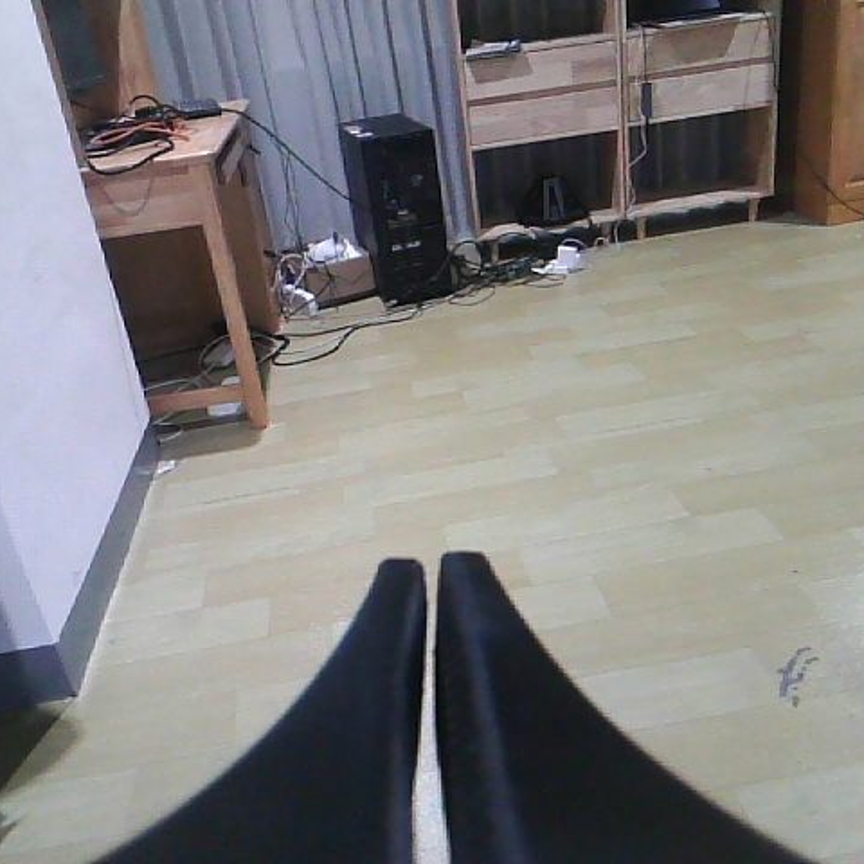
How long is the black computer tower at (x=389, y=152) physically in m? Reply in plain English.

Maybe 0.65 m.

